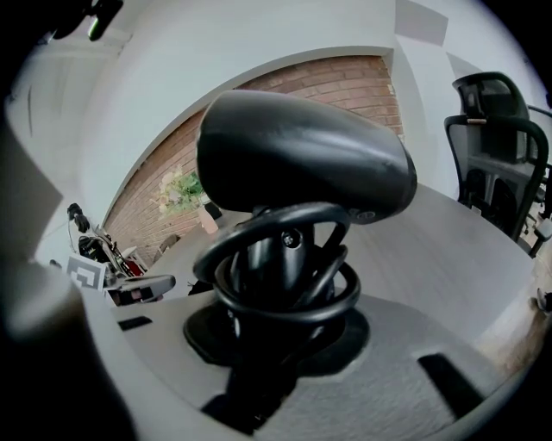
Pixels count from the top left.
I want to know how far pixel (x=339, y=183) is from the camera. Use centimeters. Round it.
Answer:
6 centimeters
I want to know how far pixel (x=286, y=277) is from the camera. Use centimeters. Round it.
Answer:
7 centimeters
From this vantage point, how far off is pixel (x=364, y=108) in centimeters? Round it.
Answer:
51 centimeters
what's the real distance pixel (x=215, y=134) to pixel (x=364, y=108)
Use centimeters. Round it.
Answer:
88 centimeters
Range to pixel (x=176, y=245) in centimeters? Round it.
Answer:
61 centimeters
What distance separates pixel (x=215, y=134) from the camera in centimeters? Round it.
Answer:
5 centimeters
